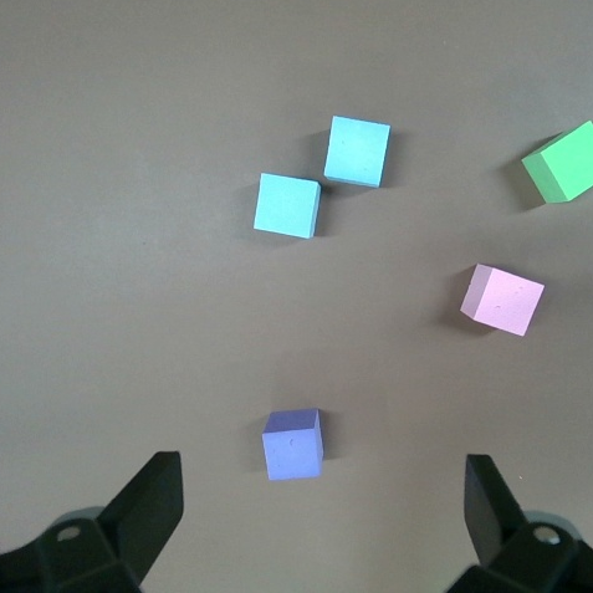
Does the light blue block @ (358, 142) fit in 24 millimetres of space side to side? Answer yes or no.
no
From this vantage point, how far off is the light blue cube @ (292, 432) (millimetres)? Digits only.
548
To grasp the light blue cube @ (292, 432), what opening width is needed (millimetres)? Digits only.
65
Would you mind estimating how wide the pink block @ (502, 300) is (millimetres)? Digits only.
75
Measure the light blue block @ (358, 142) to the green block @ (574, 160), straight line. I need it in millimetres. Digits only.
225
